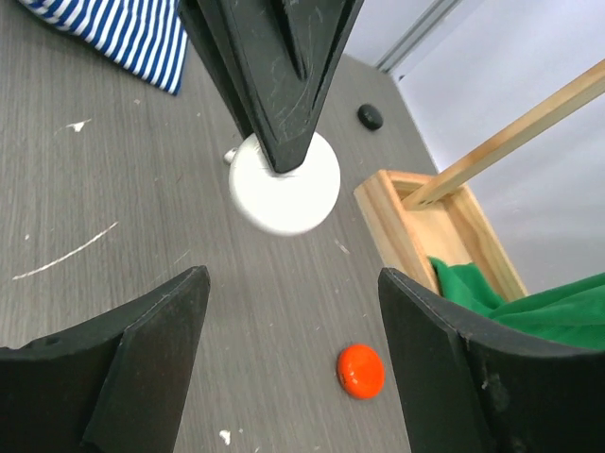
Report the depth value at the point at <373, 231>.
Roughly 48.2 cm

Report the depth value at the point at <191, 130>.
Roughly 39.0 cm

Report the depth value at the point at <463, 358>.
Roughly 7.5 cm

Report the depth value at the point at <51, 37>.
Roughly 34.3 cm

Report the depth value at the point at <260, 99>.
Roughly 13.1 cm

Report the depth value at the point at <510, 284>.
Roughly 55.5 cm

